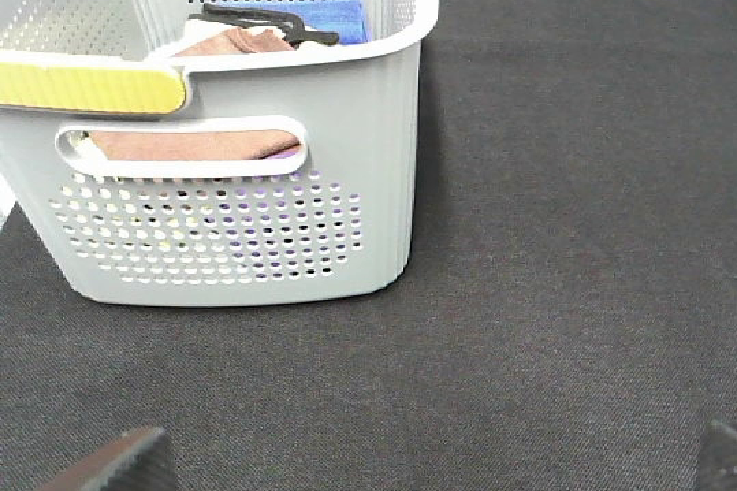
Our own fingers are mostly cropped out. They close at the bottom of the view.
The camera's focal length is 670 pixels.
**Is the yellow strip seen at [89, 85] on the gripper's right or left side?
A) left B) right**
A

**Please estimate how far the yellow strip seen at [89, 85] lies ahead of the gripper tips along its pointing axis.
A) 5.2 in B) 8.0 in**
B

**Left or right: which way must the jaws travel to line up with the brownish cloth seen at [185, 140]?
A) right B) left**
B

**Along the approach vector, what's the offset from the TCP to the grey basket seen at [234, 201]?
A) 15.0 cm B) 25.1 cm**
B

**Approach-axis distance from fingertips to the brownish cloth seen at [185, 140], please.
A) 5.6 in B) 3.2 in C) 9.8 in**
C

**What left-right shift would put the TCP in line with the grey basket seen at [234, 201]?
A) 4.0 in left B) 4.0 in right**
A

